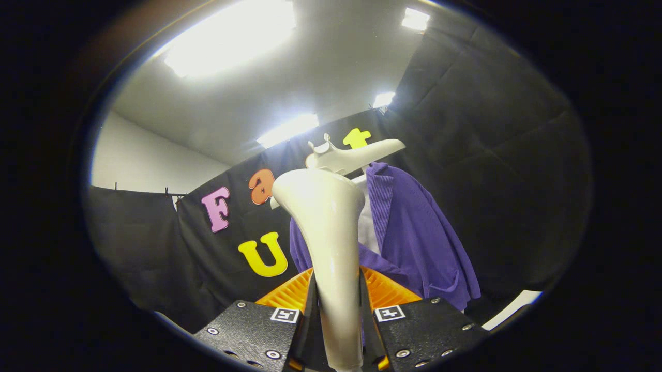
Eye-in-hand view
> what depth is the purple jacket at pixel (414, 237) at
~296 mm
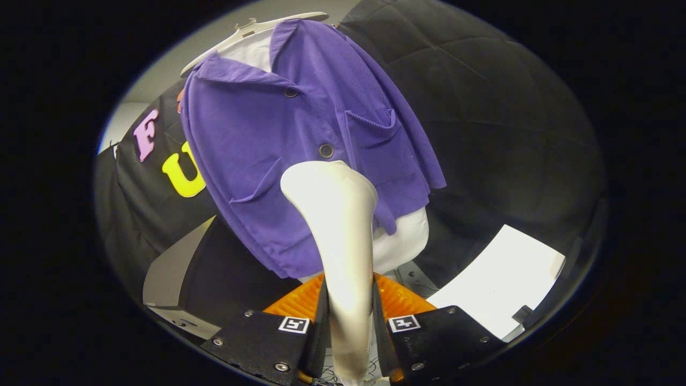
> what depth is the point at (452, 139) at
~567 mm
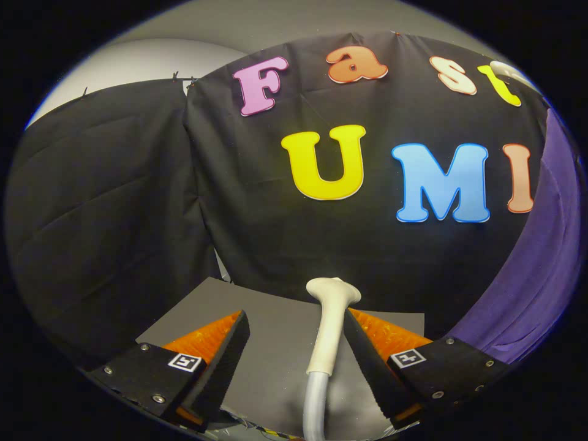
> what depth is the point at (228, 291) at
~412 mm
